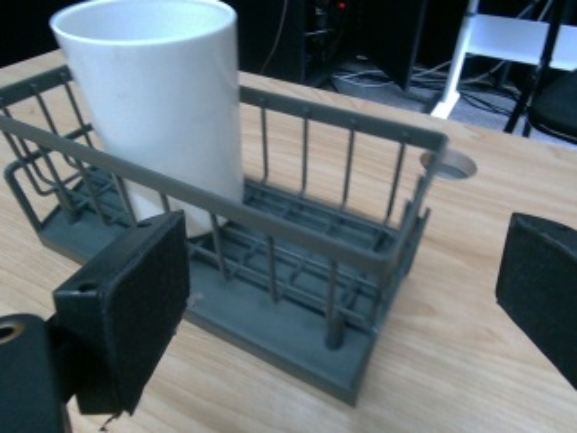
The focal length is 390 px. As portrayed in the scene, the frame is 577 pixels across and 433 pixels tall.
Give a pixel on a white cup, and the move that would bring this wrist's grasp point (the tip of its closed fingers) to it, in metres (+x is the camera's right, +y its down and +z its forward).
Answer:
(159, 116), offset (-0.065, -0.046, 0.046)

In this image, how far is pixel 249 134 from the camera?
38.1 centimetres

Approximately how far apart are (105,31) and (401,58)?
1629 millimetres

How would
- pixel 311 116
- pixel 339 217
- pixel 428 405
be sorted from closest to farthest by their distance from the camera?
pixel 428 405 → pixel 311 116 → pixel 339 217

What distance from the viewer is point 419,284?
24.2 cm

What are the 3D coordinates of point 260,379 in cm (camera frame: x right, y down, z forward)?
(-1.4, 8.2, 19.9)

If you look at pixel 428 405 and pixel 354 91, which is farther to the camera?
pixel 354 91

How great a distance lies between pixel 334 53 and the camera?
6.096 feet

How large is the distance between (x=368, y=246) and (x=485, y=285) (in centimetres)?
8.4

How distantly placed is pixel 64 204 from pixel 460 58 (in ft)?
5.574

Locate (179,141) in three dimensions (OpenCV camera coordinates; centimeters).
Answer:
(-4.6, -3.2, 16.8)

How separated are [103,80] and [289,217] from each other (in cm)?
12.7

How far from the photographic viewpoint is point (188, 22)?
19.4cm

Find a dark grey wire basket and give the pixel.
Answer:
(347,244)

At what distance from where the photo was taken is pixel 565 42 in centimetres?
136.5

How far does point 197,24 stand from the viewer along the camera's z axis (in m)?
0.193

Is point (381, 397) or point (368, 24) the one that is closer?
point (381, 397)

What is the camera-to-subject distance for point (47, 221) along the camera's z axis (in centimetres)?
26.9

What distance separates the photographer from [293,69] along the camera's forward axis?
1.540 meters
